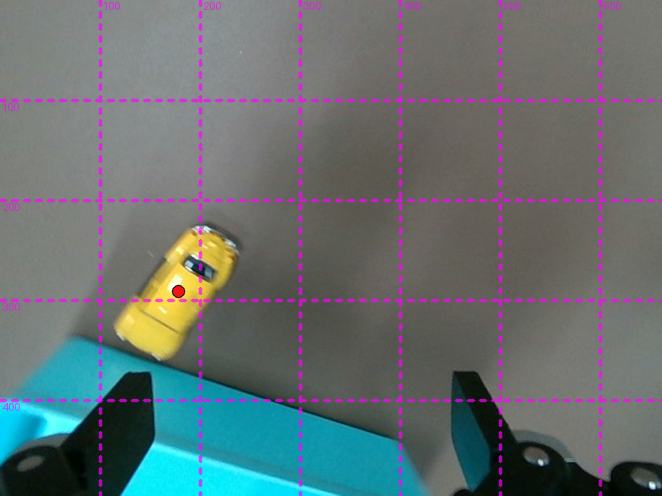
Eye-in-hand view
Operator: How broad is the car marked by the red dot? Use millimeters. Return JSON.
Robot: {"answer_mm": 45}
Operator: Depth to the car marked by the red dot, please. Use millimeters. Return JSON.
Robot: {"answer_mm": 364}
